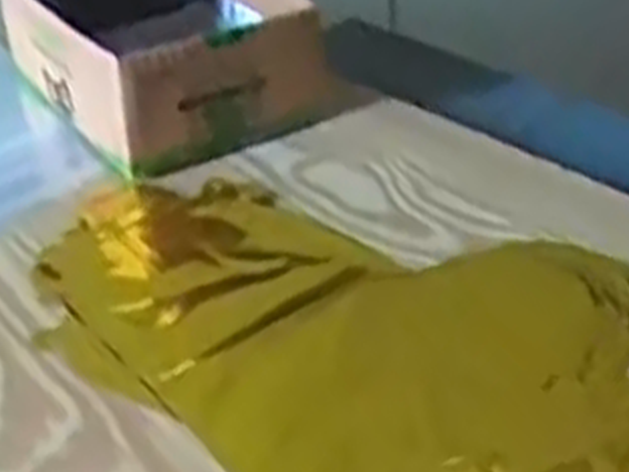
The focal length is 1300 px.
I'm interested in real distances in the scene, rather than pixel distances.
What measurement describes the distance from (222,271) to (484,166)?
16.0 centimetres

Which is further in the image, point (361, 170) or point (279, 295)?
point (361, 170)

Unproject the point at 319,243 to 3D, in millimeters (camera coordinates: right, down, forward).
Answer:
(2, 3, 635)

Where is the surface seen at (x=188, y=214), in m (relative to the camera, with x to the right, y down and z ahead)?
(-0.065, -0.011, 0.671)

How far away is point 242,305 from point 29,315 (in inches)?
3.86

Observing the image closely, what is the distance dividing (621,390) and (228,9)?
0.395 m

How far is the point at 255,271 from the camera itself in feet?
2.004

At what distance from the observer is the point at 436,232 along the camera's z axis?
635 millimetres

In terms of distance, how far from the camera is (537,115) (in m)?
0.788

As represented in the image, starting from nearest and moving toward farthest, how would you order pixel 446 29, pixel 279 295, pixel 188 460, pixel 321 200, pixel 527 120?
pixel 188 460, pixel 279 295, pixel 321 200, pixel 527 120, pixel 446 29

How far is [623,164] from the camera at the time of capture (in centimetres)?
75.9

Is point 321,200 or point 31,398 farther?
point 321,200

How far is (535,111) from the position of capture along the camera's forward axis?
789 millimetres

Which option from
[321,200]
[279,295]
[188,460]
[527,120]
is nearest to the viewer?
[188,460]

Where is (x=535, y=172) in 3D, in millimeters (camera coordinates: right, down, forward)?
(114, -33, 668)

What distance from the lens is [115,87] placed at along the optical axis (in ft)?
2.234

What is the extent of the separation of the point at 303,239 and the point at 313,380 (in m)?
0.122

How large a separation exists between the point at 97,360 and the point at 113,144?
173mm

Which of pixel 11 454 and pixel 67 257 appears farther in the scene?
pixel 67 257

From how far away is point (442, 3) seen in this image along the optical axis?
4.126ft

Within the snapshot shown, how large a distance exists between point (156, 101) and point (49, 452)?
241 mm

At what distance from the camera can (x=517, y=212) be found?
64.6 centimetres

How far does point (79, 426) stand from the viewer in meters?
0.531
